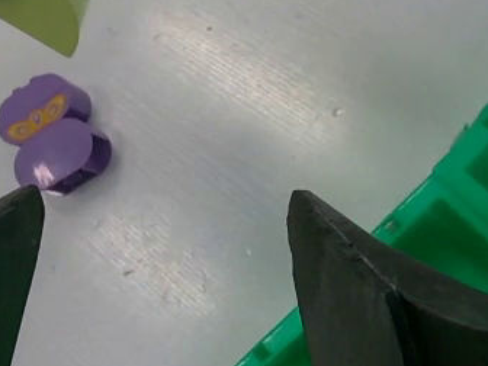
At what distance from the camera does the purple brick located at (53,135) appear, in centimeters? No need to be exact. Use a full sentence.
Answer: In this image, the depth of the purple brick located at (53,135) is roughly 39 centimeters.
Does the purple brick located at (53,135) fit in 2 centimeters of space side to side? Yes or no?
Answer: no
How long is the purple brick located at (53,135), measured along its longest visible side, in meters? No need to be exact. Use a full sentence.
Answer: Physically, the purple brick located at (53,135) is about 0.07 meters in length.
